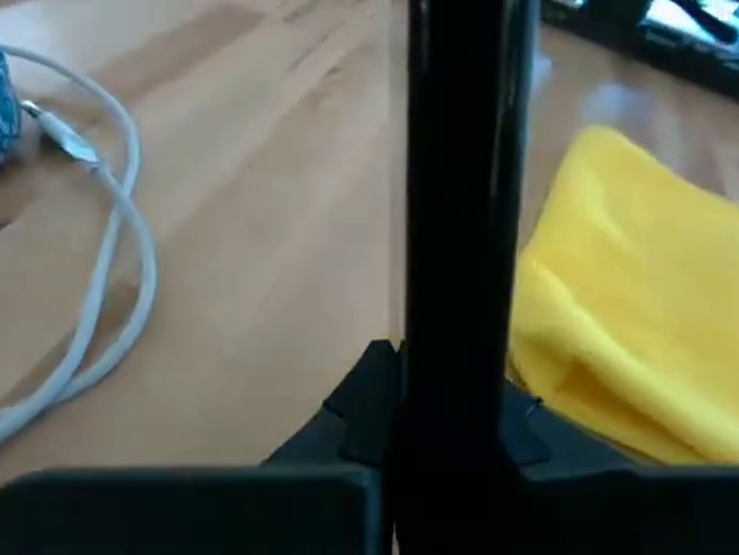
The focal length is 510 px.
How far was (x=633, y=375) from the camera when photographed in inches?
6.79

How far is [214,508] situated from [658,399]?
0.572 feet

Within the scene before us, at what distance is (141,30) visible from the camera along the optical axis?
287 millimetres

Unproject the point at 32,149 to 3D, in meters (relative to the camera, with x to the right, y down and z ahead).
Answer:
(-0.135, -0.051, 0.202)

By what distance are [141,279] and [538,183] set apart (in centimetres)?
20.9

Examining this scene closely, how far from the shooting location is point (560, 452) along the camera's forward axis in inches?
2.42

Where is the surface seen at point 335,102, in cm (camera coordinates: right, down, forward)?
(-1.9, -9.8, 28.5)

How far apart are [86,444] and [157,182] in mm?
112

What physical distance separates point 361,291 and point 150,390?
0.08 meters

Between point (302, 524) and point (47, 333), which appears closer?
point (302, 524)

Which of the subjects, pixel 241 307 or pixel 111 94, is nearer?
pixel 241 307

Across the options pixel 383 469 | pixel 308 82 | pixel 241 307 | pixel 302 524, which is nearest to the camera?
pixel 302 524

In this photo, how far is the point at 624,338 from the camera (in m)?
0.20

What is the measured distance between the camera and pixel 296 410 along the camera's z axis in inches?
6.13

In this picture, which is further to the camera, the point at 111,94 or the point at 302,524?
the point at 111,94

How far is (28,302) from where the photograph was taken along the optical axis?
15.8 centimetres

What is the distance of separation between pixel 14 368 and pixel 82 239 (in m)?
0.05

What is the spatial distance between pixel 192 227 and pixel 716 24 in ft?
1.73

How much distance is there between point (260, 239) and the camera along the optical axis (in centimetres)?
20.0

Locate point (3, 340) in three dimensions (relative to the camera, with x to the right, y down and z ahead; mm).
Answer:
(-108, 18, 148)

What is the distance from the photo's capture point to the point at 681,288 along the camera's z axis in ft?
0.75

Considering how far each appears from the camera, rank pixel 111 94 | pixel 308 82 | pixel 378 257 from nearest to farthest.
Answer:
pixel 378 257 < pixel 111 94 < pixel 308 82

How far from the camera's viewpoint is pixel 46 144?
8.10 inches
